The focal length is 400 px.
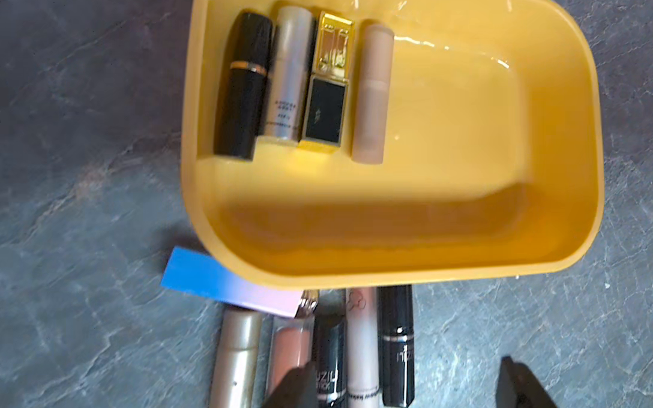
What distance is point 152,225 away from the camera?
0.24 metres

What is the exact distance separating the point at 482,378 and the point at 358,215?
143mm

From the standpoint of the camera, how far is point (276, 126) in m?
0.23

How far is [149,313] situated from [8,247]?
0.225 feet

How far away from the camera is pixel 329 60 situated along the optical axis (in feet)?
0.79

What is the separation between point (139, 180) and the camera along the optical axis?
0.24 metres

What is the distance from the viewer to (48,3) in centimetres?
23.5

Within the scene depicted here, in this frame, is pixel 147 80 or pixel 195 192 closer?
pixel 195 192

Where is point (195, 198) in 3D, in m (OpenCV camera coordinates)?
(-0.052, -0.003, 0.184)

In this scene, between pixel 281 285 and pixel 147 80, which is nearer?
pixel 281 285

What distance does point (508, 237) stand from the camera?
281 mm

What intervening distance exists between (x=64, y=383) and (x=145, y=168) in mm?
102

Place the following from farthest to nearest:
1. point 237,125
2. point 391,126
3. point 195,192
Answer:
point 391,126
point 237,125
point 195,192

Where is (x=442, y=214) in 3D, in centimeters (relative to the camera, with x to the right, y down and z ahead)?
(8.3, 0.7, 27.8)

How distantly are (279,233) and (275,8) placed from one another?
0.13m

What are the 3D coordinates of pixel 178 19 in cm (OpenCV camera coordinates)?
(-8.4, -10.2, 24.8)

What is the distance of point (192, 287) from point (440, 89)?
0.640 ft

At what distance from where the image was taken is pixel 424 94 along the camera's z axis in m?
0.28

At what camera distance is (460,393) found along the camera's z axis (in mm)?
281

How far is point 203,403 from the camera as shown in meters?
0.25

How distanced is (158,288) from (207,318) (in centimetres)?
3.0

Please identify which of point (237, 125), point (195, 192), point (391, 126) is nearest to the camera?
point (195, 192)

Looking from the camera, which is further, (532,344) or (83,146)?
(532,344)
